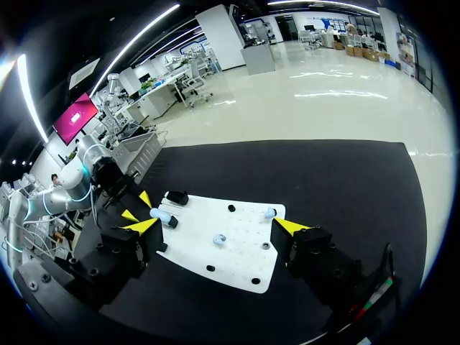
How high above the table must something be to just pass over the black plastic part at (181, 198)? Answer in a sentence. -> Measured up from the table, the highest point of the black plastic part at (181, 198) is at 3 cm.
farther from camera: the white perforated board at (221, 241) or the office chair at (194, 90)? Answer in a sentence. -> Of the white perforated board at (221, 241) and the office chair at (194, 90), the one sitting further away is the office chair.
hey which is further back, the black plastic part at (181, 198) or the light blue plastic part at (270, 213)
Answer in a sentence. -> Seen from the camera, of the black plastic part at (181, 198) and the light blue plastic part at (270, 213) the further one is the black plastic part.
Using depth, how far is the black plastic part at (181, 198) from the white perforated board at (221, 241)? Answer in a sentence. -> The estimated distance from the white perforated board at (221, 241) to the black plastic part at (181, 198) is 13 cm.
